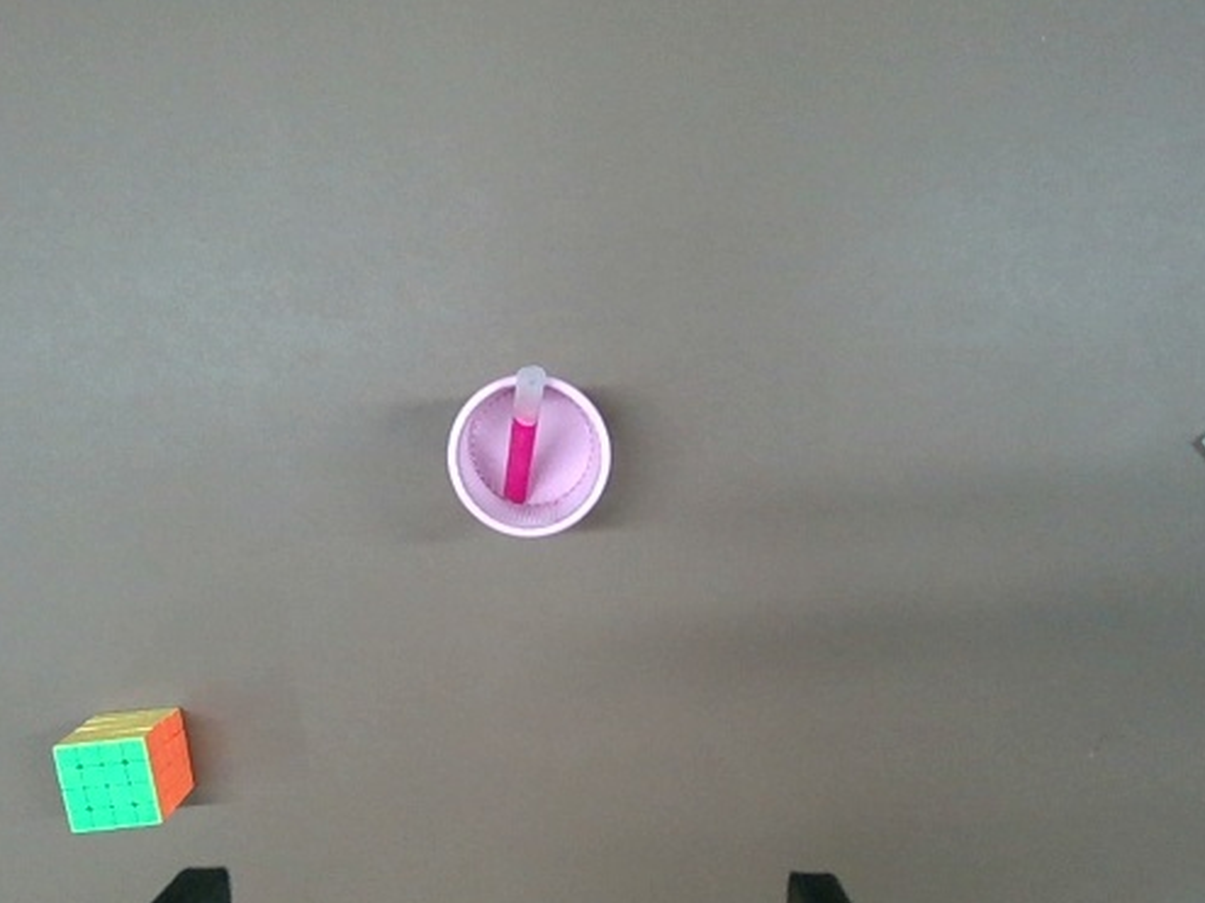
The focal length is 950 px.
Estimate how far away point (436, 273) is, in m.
0.597
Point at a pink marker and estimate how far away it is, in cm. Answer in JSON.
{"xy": [531, 378], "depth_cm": 50.7}
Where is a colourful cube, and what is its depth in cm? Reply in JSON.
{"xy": [120, 767], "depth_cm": 59.2}
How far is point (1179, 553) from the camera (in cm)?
64.0
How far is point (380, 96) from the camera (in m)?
0.576
